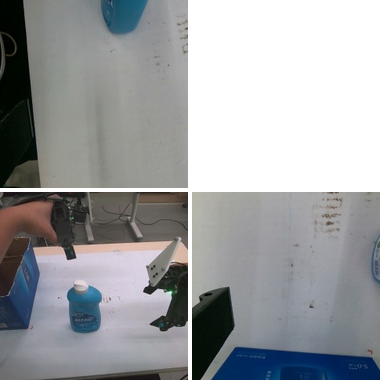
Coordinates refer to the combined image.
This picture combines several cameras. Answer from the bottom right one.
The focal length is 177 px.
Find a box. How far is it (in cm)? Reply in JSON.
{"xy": [303, 371], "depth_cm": 26.1}
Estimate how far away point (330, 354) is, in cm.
31.5
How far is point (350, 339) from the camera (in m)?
0.311
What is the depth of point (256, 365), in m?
0.265
